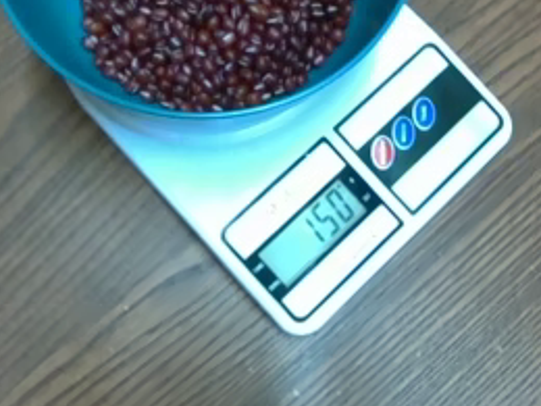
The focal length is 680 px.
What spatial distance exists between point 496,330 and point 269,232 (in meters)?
0.12

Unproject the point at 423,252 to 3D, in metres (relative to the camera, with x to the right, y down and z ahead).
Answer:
(0.074, 0.024, 0.330)

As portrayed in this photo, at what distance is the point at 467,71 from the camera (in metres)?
0.33

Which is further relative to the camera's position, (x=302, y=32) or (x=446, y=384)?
(x=446, y=384)

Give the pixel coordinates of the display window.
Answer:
(327, 213)

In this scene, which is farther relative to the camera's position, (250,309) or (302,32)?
(250,309)

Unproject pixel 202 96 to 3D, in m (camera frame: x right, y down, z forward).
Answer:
(-0.029, -0.046, 0.288)

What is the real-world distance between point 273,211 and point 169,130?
0.06 metres

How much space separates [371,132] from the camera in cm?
31.9

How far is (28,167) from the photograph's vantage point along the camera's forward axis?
33.0cm

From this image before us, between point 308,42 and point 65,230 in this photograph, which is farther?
point 65,230

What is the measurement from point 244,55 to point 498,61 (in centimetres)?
14.5

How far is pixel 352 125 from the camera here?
1.042 feet

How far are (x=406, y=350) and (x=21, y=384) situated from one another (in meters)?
0.18

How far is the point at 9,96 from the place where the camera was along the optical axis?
1.103 ft

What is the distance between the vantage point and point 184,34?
289mm

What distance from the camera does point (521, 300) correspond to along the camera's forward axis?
1.076 feet

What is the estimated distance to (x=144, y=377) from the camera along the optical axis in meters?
0.31
